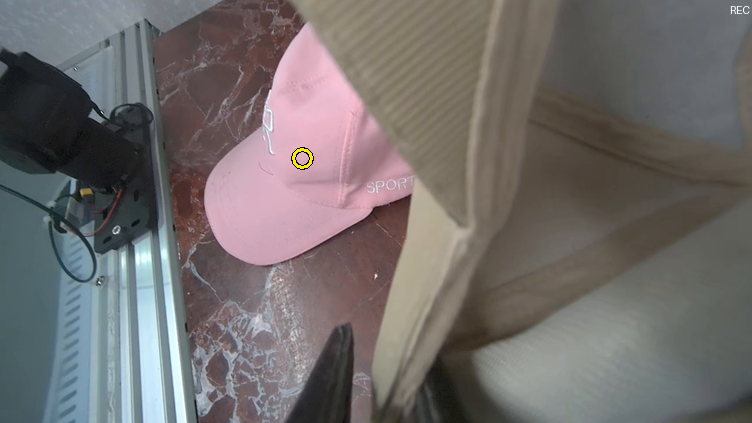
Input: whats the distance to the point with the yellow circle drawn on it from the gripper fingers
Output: 16.5 cm.
